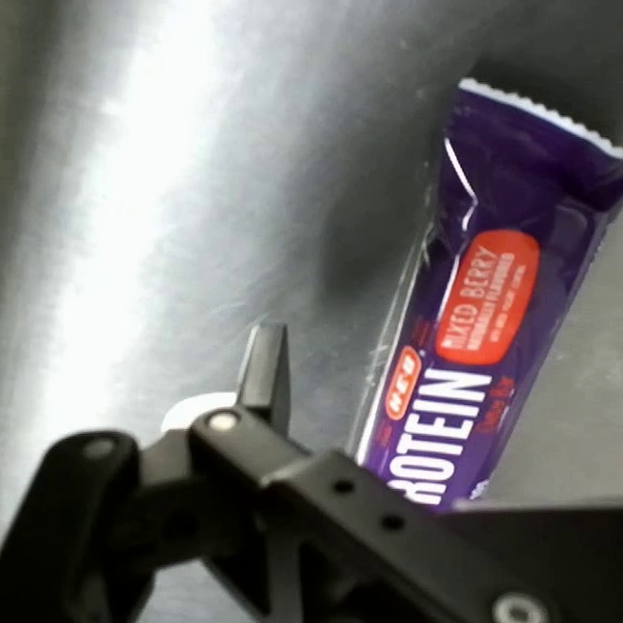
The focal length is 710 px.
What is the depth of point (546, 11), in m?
0.145
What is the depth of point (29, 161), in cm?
14.7
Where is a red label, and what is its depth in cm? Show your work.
Pixel: (495, 279)
Edges: (452, 284), (524, 311)
Apparent size = sqrt((524 - 452)^2 + (311 - 284)^2) = 77 px
Physical size: about 1.8 cm
Distance = focal length * physical size / apparent size = 710 * 1.8 / 77 = 16.6 cm
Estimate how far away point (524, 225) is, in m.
0.150
